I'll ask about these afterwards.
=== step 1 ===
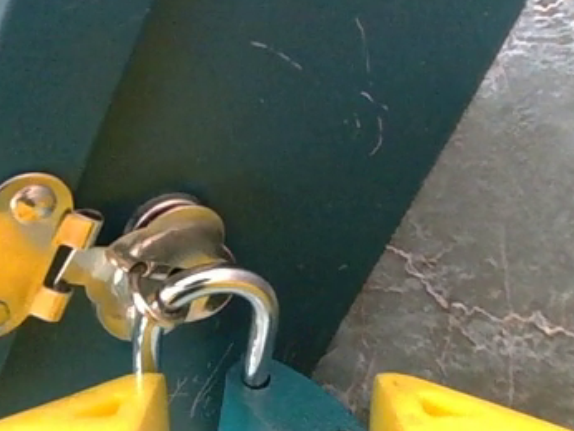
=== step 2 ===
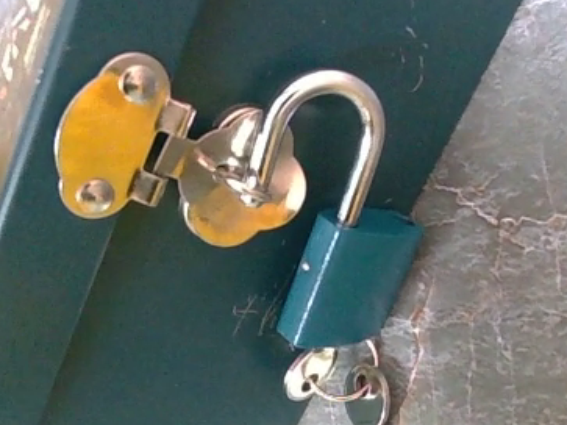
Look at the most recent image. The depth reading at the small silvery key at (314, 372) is 4.9 in.
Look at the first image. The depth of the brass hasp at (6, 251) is 3.0 in.
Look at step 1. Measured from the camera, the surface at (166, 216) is 3.2 in away.
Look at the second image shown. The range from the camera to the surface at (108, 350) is 4.0 in.
